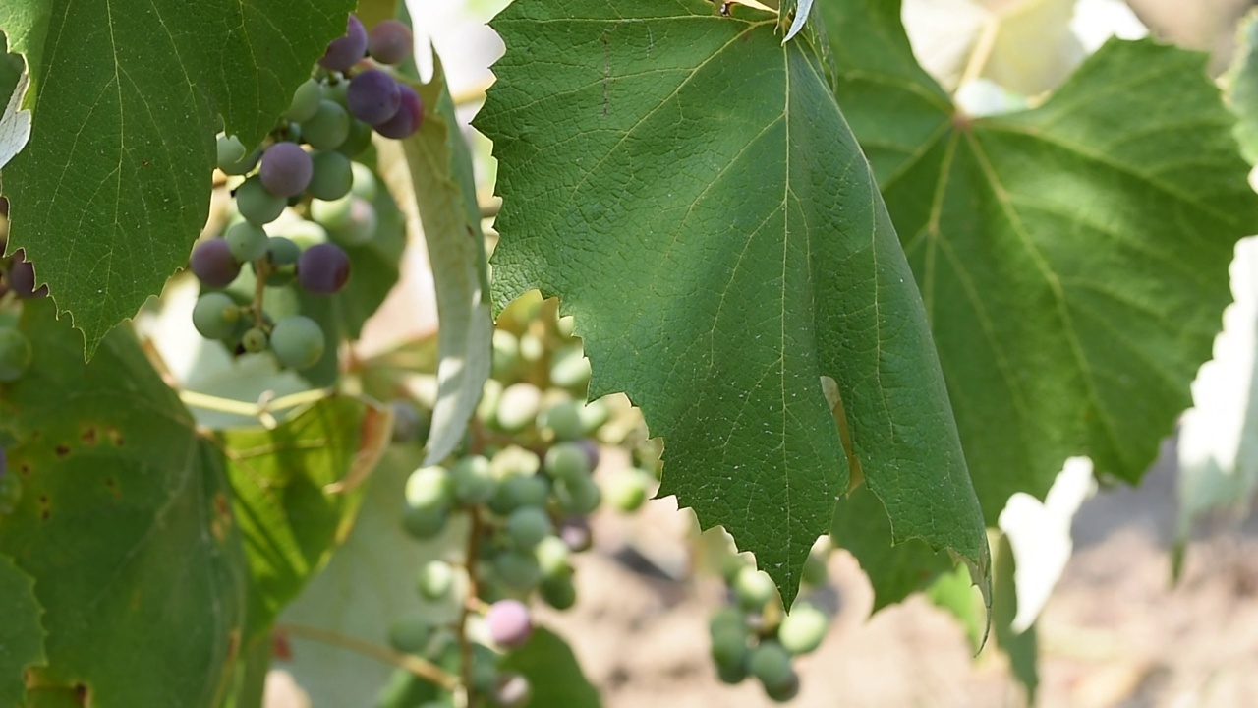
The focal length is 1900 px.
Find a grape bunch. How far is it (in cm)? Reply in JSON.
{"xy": [516, 501], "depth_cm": 61.3}
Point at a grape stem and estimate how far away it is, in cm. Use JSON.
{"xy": [373, 653], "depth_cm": 63.9}
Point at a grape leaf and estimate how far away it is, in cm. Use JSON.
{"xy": [449, 255], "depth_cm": 48.9}
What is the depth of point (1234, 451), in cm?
69.5
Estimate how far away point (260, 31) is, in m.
0.422
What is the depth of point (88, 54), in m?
0.409
